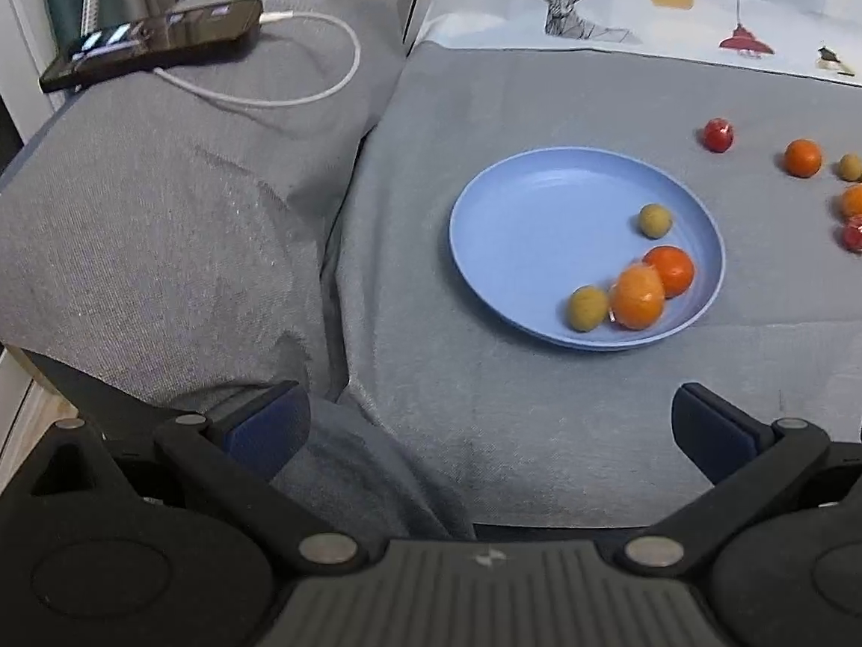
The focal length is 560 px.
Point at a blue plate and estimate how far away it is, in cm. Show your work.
Position in the image: (545, 224)
Edge pixels: (450, 217), (721, 280)
Size in pixels = √((721 - 450)² + (280 - 217)²) = 278 px
True size ≈ 19.7 cm
Depth = focal length · true size / size in pixels = 560 · 19.7 / 278 = 39.7 cm
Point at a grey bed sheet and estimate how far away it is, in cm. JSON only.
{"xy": [549, 437], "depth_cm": 31.1}
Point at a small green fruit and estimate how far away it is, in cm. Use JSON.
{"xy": [653, 217], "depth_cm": 41.0}
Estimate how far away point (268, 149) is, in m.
0.291
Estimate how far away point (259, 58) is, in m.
0.318
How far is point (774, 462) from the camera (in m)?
0.079
